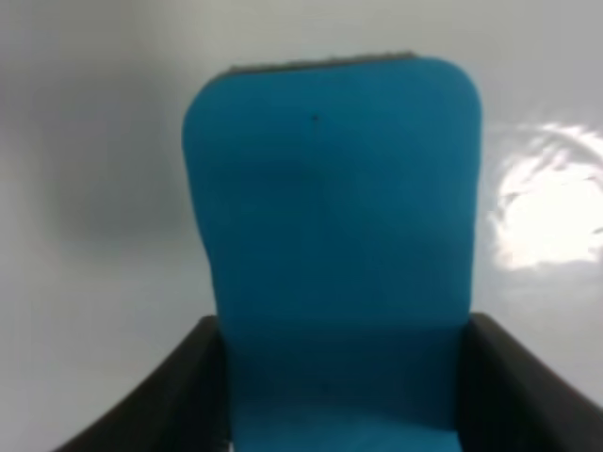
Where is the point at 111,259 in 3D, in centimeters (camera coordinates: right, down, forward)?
(-7.7, 1.2, 22.6)

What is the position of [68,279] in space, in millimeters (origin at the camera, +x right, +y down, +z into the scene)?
(-94, 19, 226)

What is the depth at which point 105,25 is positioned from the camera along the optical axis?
0.20 m

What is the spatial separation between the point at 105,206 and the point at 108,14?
0.226 feet

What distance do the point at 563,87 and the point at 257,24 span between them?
12.0 cm

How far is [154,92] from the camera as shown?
20.7 cm

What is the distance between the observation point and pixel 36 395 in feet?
0.79

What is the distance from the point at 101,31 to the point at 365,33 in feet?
0.30

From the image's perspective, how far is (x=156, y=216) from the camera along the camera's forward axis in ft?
0.73

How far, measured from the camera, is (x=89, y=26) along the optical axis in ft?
0.65

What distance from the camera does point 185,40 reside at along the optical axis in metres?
0.20

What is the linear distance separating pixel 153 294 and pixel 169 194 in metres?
0.04

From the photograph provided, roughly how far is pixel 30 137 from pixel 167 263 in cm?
6.7

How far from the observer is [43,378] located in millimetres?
237

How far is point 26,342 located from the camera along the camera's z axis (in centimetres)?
23.2

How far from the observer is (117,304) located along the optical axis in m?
0.23

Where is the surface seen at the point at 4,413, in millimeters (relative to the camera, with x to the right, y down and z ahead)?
(-126, 77, 239)

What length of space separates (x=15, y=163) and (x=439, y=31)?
162 mm
